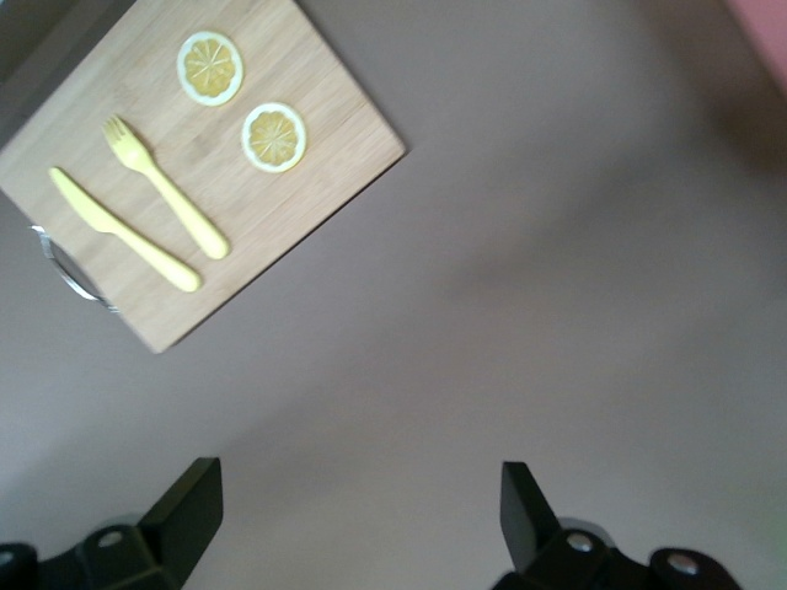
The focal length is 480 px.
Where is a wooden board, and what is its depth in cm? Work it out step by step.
Position in the image: (266, 212)
Edges: (102, 40), (281, 256)
Apparent size = sqrt((281 - 102)**2 + (256 - 40)**2) = 281 px
Actual size ~ 24.1 cm
Distance from the camera = focal length * actual size / apparent size = 480 * 24.1 / 281 = 41.2 cm
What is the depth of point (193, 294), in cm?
47.5
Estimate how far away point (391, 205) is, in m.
0.448
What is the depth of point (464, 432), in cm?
50.8
